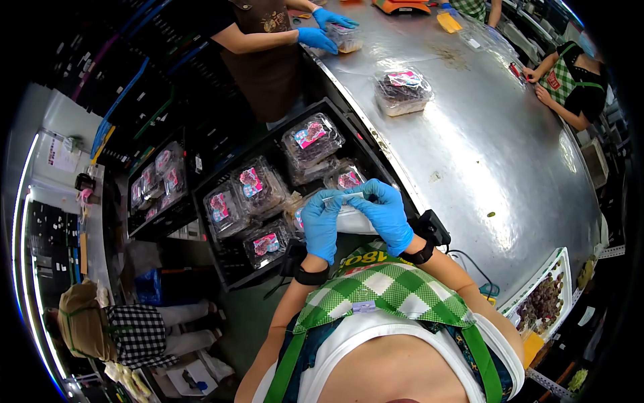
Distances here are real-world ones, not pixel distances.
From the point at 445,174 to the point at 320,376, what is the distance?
56.8 cm

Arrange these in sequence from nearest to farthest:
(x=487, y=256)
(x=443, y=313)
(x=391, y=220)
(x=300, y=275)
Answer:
1. (x=443, y=313)
2. (x=391, y=220)
3. (x=300, y=275)
4. (x=487, y=256)

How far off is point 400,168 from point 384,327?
43.7cm

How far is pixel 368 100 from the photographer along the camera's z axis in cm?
60.5

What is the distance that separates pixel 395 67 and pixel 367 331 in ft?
2.70

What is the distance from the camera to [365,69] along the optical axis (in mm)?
647

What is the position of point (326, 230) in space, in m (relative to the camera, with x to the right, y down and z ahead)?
(0.007, 0.033, 0.304)

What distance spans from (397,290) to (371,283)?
0.120ft

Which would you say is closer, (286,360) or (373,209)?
(286,360)

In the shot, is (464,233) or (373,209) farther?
(464,233)

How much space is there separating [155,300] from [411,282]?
4.679 feet

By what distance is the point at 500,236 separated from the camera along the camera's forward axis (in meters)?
0.44

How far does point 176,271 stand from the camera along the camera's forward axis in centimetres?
108.7

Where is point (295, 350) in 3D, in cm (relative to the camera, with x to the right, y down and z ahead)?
(-2.9, 15.8, 19.1)

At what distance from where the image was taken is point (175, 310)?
103.2cm

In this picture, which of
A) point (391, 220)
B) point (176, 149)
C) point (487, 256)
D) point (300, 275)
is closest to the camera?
point (391, 220)

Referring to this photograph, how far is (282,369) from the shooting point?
17.2cm

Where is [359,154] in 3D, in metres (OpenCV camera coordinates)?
(0.127, -0.182, 0.686)

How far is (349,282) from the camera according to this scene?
0.26m

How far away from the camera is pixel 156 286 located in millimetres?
905

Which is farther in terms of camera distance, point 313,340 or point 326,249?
point 326,249

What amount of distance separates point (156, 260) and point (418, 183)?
6.223 ft

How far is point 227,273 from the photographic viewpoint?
2.003 ft
